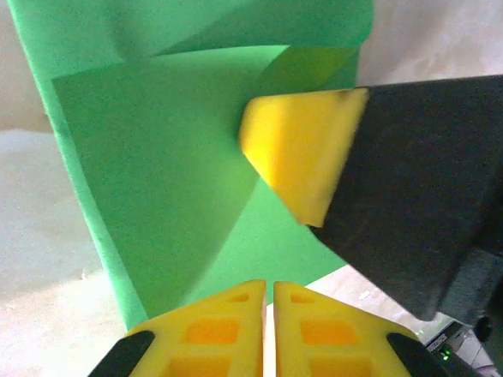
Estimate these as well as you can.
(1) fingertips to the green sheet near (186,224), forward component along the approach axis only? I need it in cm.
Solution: Approx. 1.8 cm
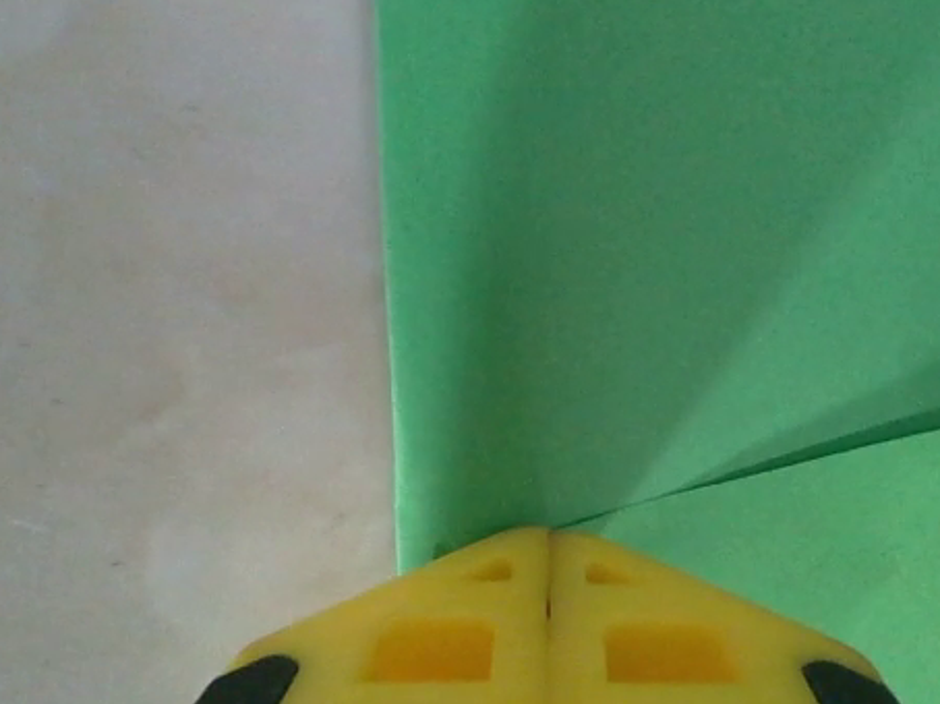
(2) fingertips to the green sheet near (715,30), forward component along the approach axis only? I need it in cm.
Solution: Approx. 2.4 cm
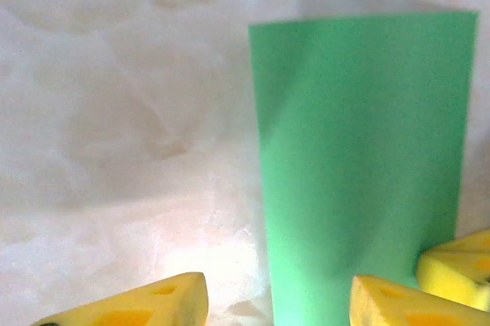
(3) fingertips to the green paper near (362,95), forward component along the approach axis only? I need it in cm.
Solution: Approx. 4.9 cm
